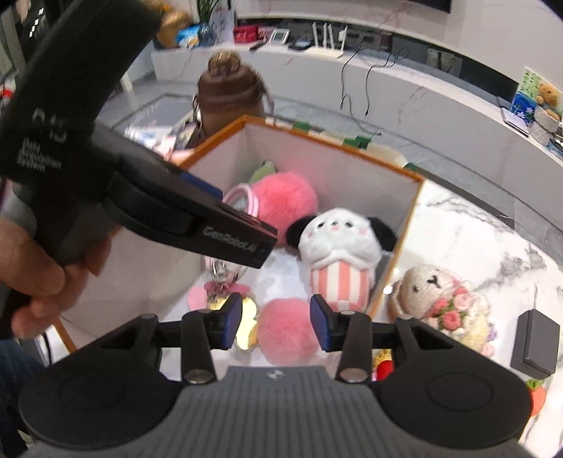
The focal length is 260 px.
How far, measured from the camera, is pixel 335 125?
4.042 ft

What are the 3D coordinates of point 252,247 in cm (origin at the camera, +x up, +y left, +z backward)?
(-0.5, 1.1, -11.7)

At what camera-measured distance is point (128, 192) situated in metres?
0.074

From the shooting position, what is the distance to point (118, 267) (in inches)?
8.78

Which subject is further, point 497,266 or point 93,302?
point 497,266

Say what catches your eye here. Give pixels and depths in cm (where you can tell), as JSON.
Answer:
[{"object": "gold shiny trinket", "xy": [248, 328], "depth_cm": 25.7}, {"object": "box", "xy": [364, 182], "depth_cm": 26.2}, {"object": "smaller pink pompom", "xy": [289, 328], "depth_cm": 20.9}, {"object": "black case", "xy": [535, 349]}]

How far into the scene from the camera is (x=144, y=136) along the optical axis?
47.2 cm

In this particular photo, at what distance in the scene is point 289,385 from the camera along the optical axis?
0.053m

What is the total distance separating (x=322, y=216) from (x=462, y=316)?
16.7cm

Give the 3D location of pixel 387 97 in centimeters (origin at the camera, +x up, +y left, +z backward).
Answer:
(66.9, -52.9, -105.8)

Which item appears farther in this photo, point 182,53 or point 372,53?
point 182,53

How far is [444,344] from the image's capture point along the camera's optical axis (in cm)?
6.7

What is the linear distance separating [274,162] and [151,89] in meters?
2.273

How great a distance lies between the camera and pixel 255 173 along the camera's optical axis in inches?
13.86

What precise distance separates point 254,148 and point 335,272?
0.187m

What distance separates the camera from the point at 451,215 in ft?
1.106

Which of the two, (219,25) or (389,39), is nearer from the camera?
(389,39)

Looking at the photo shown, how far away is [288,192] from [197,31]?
2.011 metres
